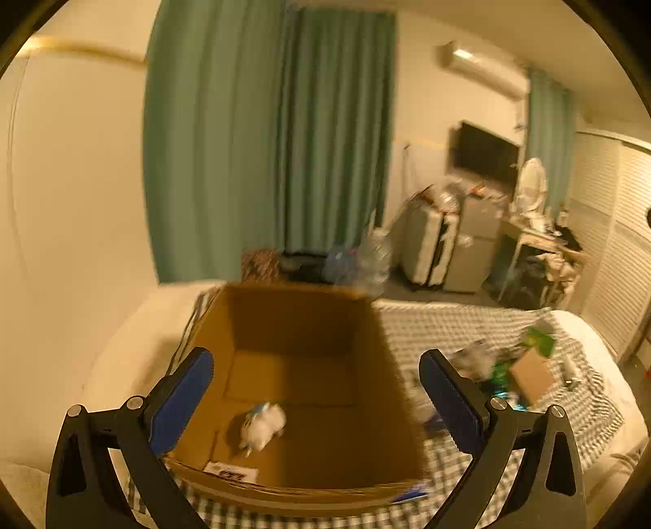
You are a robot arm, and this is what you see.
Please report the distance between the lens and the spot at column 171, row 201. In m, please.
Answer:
0.619
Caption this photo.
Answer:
A gripper reaches toward a cardboard box on a bed in a curtained room.
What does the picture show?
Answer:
A two-jawed black gripper faces a cardboard box holding a small white object on a checkered cloth, with green curtains, a suitcase, a small fridge and a wall-mounted screen behind.
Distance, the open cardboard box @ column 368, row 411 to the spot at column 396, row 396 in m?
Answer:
0.088
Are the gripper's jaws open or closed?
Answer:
The gripper's jaws are wide open.
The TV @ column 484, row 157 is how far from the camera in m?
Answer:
1.564
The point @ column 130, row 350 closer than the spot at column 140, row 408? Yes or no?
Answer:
no
